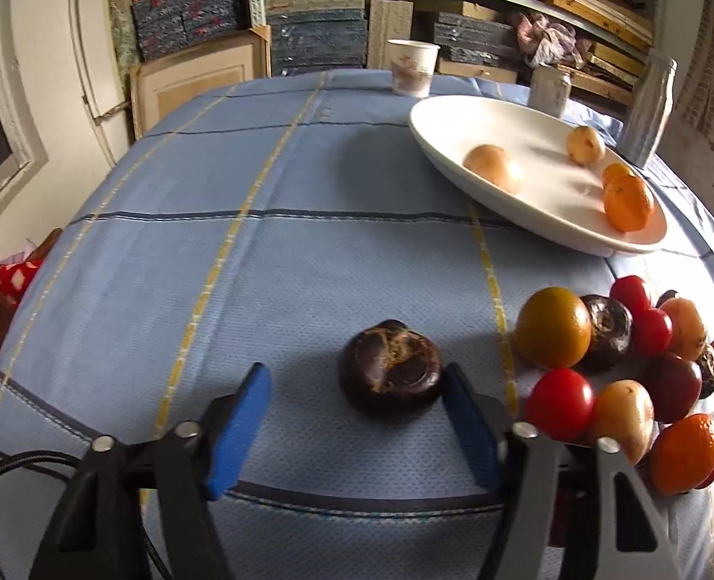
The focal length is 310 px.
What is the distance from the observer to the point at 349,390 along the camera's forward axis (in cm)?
11.0

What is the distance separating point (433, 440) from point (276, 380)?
71 mm

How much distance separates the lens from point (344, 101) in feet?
1.176

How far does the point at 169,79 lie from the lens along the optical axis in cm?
87.7

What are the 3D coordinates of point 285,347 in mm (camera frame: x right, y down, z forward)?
(-33, 26, 138)

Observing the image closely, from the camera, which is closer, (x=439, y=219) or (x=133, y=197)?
(x=439, y=219)

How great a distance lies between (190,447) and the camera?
0.063 m

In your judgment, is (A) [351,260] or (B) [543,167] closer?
(A) [351,260]

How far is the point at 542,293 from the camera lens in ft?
0.380

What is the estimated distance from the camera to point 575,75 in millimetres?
798

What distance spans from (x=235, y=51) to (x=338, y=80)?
83.5 cm

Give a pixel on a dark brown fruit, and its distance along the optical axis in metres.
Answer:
[391, 367], 0.109 metres

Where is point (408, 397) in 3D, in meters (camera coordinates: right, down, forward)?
(0.018, 0.038, 0.104)

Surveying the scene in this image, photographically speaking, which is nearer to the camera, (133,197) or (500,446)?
(500,446)

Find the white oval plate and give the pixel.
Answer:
(531, 200)

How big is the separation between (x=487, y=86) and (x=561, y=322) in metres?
0.520

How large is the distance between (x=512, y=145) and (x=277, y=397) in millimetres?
308

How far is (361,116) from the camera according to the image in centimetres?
31.5

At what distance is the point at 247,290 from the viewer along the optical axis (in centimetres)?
15.9
